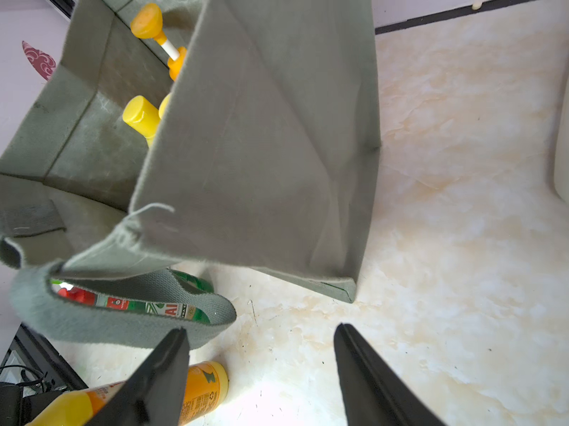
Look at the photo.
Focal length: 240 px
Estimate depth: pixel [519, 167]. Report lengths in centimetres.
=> 29.4 cm
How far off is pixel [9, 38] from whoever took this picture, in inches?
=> 18.4 in
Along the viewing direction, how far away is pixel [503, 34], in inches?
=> 13.8 in
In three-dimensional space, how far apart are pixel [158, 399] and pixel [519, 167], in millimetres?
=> 386 mm
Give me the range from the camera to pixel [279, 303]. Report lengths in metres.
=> 0.341 m
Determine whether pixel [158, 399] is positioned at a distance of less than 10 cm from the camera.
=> Yes
